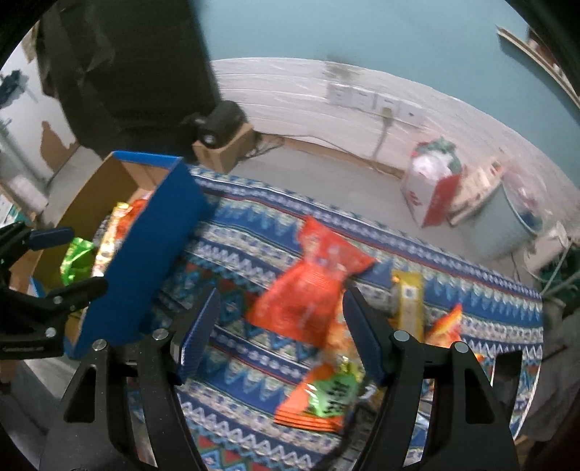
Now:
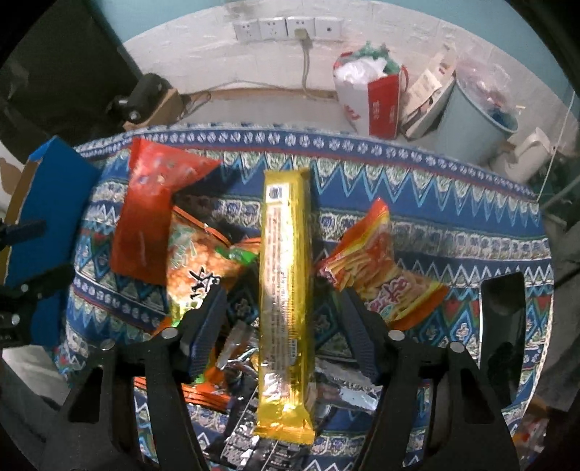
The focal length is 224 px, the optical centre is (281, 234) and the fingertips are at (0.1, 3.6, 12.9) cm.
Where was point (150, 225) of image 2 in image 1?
[324, 301]
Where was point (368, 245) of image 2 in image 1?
[449, 331]
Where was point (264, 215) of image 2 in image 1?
[400, 306]
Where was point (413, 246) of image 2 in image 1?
[464, 330]
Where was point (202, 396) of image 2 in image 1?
[329, 425]
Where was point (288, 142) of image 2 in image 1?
[410, 250]
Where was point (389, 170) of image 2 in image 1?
[462, 281]
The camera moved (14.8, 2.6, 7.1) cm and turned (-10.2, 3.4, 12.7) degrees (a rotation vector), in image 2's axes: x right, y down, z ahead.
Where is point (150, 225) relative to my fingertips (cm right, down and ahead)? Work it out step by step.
Same point in image 1: (324, 301)
Lens distortion: too large to triangulate
Depth ≈ 16.2 cm
Right of the camera ≈ -10.8 cm
Down from the camera ≈ -0.7 cm
From the fingertips = (right, down, depth) - fingertips = (-10.8, -0.7, 16.2) - (0.1, 3.6, 12.9) = (-10.9, -4.3, 3.3) cm
Between the fingers? no
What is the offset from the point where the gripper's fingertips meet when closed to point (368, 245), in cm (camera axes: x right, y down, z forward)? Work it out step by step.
Same point in image 1: (449, 331)
Lens distortion: too large to triangulate
Depth ≈ 15.0 cm
Right of the camera ≈ 6.1 cm
Down from the camera ≈ 0.8 cm
From the fingertips = (right, down, depth) - fingertips = (6.1, 0.8, 15.0) - (0.1, 3.6, 12.9) = (6.0, -2.8, 2.1) cm
Between the fingers? no
